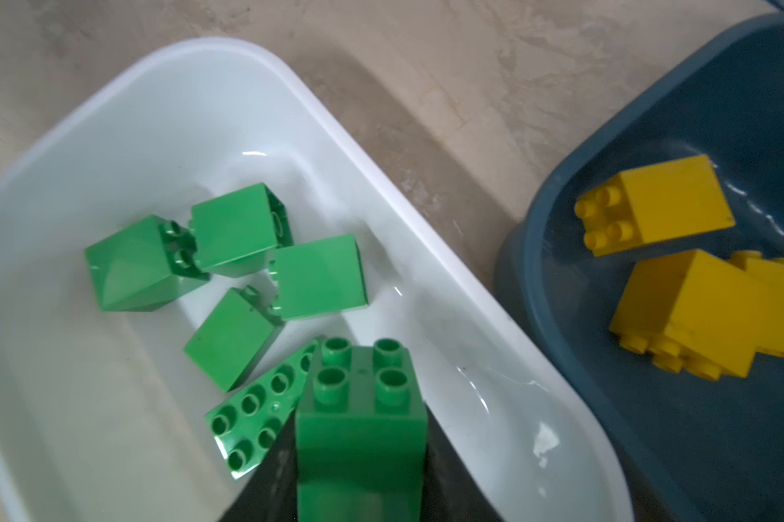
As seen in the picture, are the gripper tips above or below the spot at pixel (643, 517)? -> In the picture, the gripper tips are above the spot at pixel (643, 517).
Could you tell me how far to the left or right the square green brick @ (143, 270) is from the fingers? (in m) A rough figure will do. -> Approximately 0.10 metres left.
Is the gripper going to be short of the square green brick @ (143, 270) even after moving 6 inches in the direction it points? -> no
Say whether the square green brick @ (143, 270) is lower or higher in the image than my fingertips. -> In the image, the square green brick @ (143, 270) appears higher than the fingertips.
